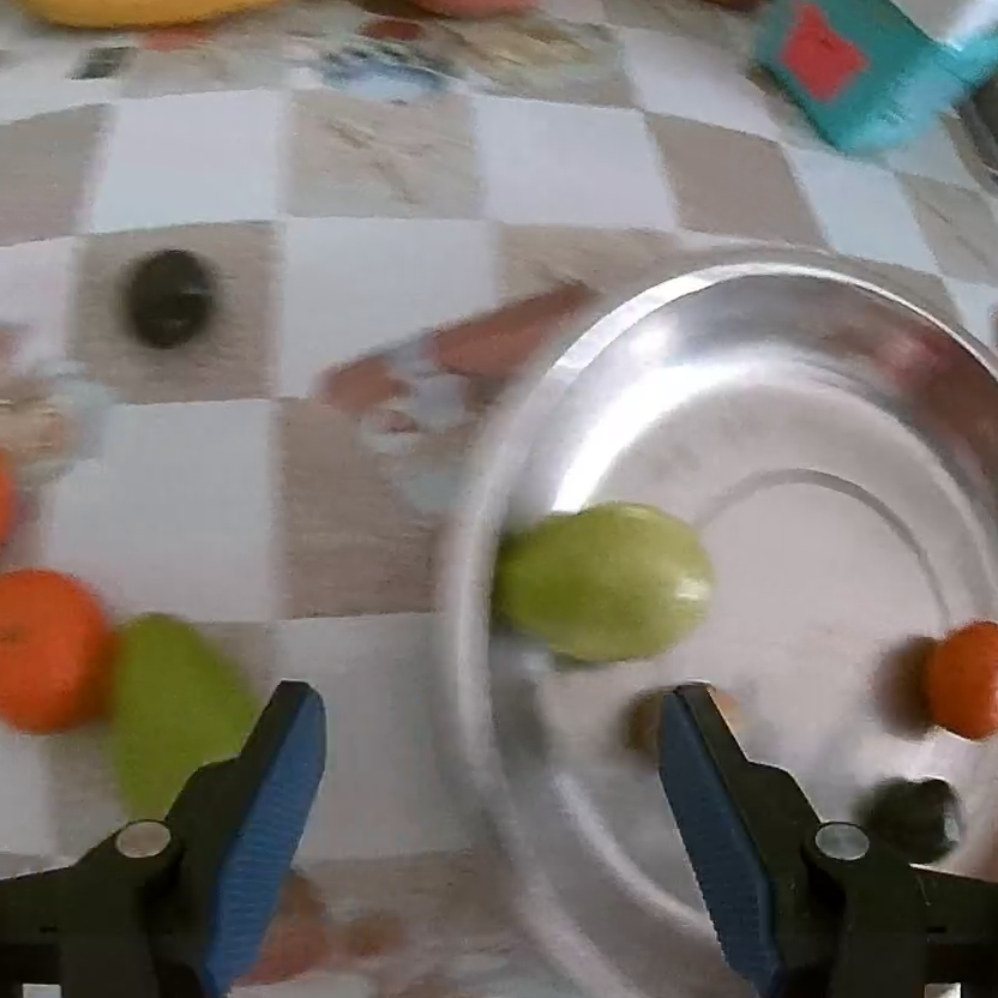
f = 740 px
the green mango at pixel [605, 579] to the dark round fruit at pixel [911, 817] dist (m): 0.127
the green mango at pixel [605, 579] width across (m): 0.038
farther from viewpoint the green mango at pixel [605, 579] vs the checkered counter at pixel [377, 223]: checkered counter
the green mango at pixel [605, 579] tip-to-tip length (m): 0.053
